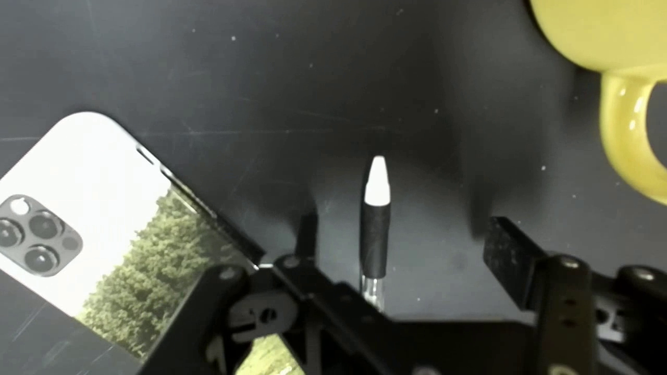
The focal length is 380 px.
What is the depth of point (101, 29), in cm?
13.1
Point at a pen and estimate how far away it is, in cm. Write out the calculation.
Position in the image: (375, 234)
Edges: (360, 232), (388, 233)
Size in the image = √((388 − 360)² + (233 − 232)²) = 28 px
Real size ≈ 1.2 cm
Depth = focal length × real size ÷ size in the image = 380 × 1.2 ÷ 28 = 16.3 cm
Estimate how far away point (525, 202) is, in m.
0.171
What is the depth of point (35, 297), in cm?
16.5
